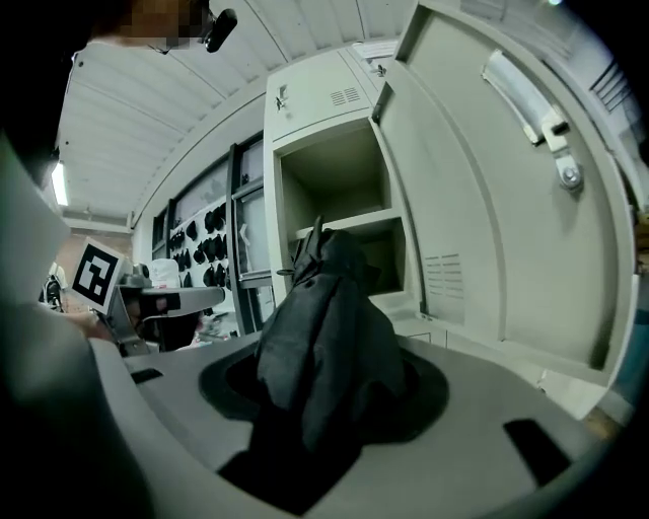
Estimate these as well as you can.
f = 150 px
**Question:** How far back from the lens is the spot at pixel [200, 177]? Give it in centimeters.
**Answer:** It's 162.6 centimeters away.

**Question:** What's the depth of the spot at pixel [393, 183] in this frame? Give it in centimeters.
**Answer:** I'd estimate 25.2 centimeters.

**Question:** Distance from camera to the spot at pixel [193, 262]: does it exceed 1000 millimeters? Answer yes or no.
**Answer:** Yes

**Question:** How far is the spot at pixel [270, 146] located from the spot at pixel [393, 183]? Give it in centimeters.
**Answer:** About 31.6 centimeters.

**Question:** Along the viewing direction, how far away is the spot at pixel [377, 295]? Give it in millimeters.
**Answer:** Roughly 486 millimeters.

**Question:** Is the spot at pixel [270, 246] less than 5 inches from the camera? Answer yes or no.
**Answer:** No

